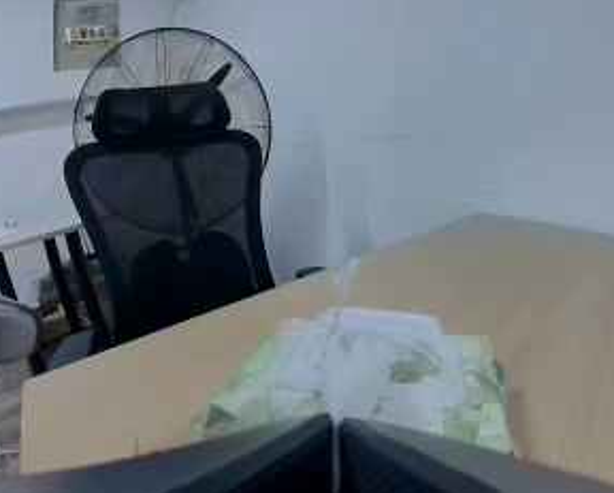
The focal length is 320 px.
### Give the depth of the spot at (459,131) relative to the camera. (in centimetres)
82.6 cm, roughly.

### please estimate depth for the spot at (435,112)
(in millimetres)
872 mm from the camera.

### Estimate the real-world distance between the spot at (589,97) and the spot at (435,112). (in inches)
approx 16.7 in

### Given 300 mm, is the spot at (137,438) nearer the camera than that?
yes

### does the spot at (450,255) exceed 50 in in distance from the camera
no

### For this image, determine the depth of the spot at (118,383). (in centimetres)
Roughly 26.5 cm.

